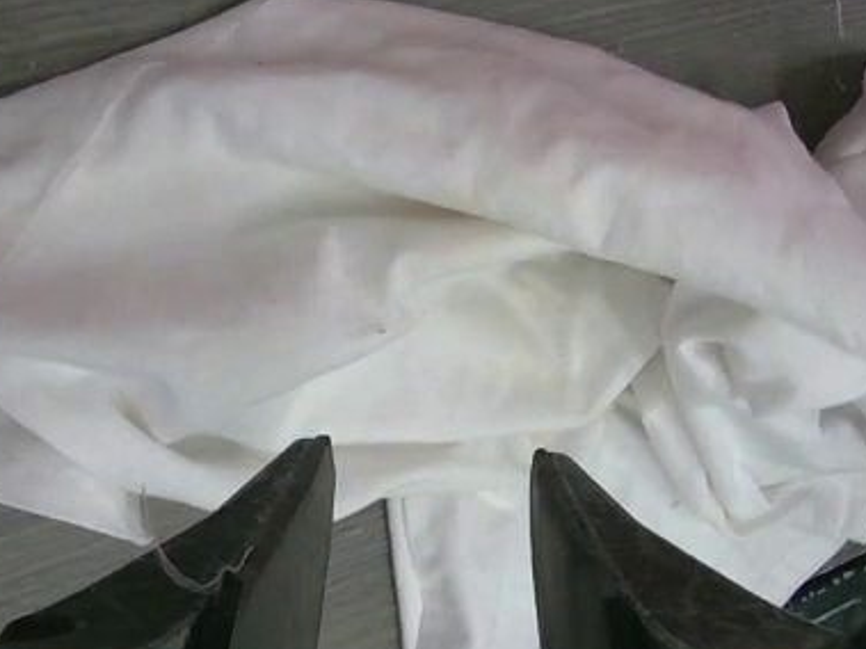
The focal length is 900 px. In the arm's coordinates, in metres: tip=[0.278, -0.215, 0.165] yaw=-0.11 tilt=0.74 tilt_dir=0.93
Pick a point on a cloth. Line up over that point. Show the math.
Cloth: at (437, 241)
Going straight down, the gripper lands at: (270, 328)
Offset right in the image ≈ 0.049 m
Offset up in the image ≈ 0.021 m
Image right, in the arm's axes = (cos(yaw), sin(yaw)) = (cos(-0.11), sin(-0.11)) = (0.994, -0.110)
Image up, in the arm's axes = (-sin(yaw), cos(yaw)) = (0.110, 0.994)
Move = offset right × image right + offset up × image up = 0.049 × (0.994, -0.110) + 0.021 × (0.110, 0.994) = (0.051, 0.015) m
New position = tip + move = (0.278, -0.215) + (0.051, 0.015) = (0.329, -0.200) m
Length of the move = √(0.051² + 0.015²) = 0.053 m
Already lined up (within 0.02 m)? 0.053 ≥ 0.02, so no
